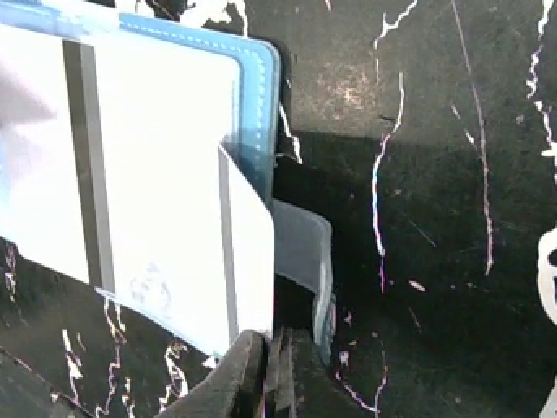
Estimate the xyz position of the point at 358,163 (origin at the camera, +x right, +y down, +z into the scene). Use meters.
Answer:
(0.019, -0.011, 0.153)

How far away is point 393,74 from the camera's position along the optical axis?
140 mm

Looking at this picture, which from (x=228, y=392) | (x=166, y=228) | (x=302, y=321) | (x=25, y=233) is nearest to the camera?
(x=228, y=392)

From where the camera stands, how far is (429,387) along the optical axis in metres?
0.16

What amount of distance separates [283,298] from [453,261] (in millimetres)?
55

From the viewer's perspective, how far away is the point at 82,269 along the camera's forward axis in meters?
0.24

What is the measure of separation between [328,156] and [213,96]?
0.120 feet

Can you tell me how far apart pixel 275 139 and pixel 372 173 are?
0.098ft

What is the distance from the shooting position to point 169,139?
0.19m

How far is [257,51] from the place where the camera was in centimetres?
16.2

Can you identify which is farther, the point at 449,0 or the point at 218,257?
the point at 218,257

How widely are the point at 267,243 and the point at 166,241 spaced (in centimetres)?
4.9

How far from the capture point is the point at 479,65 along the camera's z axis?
0.13 meters

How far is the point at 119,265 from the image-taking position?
223 millimetres

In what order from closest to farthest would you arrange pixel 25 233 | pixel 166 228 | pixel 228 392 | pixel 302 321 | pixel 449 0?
pixel 228 392, pixel 449 0, pixel 302 321, pixel 166 228, pixel 25 233

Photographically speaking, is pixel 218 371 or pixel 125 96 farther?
pixel 125 96

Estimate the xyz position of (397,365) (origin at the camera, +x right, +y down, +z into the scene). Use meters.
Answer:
(0.031, 0.041, 0.164)

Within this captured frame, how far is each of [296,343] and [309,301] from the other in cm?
4.3

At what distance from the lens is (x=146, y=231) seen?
206 mm

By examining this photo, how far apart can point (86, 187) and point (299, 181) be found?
87 millimetres

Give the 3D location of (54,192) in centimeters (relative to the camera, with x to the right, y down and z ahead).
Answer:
(-8.0, -0.5, 23.3)

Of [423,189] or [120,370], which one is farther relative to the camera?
[120,370]

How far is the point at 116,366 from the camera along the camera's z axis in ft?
0.87
